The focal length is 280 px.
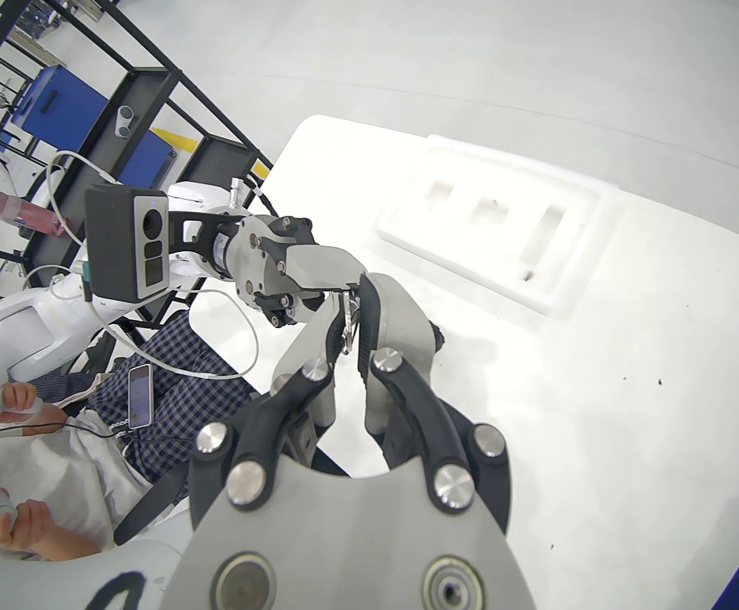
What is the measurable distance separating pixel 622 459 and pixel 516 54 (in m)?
1.604

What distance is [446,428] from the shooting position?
6.7cm

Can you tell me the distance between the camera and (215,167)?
1.095 meters

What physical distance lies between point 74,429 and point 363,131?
0.967 m

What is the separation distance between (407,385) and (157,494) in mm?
763

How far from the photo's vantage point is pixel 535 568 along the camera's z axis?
13.11 inches

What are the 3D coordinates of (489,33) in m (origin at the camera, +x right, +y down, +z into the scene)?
(0.619, -1.272, 1.242)

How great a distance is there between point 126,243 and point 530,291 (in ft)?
1.449

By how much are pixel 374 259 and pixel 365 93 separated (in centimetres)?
133.1

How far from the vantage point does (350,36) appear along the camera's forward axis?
1559 millimetres

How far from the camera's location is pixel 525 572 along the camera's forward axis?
0.335 metres

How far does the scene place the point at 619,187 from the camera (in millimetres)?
903

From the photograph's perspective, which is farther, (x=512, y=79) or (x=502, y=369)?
(x=512, y=79)

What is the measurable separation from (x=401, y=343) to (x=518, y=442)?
0.401m

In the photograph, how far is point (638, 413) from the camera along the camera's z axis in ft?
1.102

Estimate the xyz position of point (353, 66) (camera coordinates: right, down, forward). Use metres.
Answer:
(-0.050, -1.278, 1.486)

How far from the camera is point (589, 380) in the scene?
0.366 meters

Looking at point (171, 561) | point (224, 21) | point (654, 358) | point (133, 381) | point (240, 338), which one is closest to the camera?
point (171, 561)

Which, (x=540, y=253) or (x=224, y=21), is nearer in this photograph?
(x=540, y=253)

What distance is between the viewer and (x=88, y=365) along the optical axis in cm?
126.4

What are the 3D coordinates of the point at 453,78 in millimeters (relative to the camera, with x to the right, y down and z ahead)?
(431, -1025, 1249)

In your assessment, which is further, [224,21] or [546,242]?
[224,21]

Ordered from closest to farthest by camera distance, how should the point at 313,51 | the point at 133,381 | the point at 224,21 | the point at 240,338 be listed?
the point at 240,338, the point at 133,381, the point at 313,51, the point at 224,21
